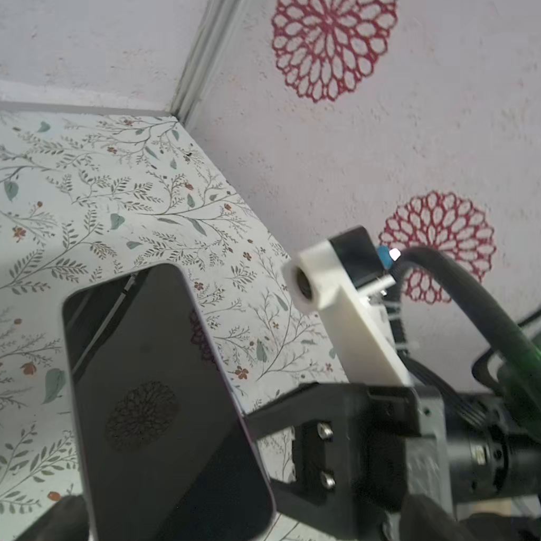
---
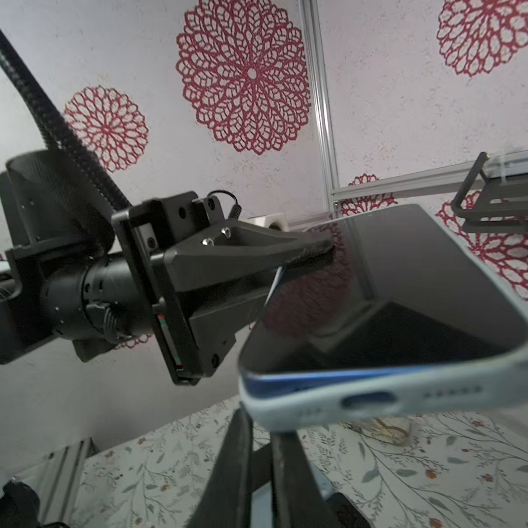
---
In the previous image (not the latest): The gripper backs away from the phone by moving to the right.
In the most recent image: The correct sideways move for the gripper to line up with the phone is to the right.
